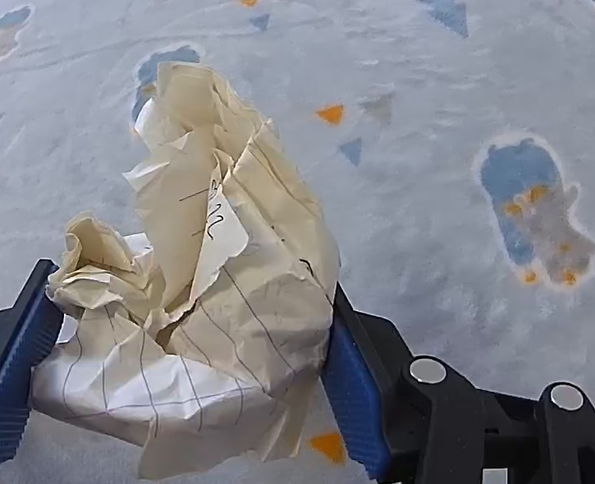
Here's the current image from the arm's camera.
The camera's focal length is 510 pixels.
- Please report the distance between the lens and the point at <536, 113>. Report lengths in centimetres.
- around 25.7cm
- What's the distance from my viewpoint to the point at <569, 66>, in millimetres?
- around 270mm
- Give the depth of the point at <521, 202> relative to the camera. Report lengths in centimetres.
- around 23.3cm
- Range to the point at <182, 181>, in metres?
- around 0.106m
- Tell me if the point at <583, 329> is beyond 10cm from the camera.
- yes
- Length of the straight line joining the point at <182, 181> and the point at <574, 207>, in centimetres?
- around 20.5cm
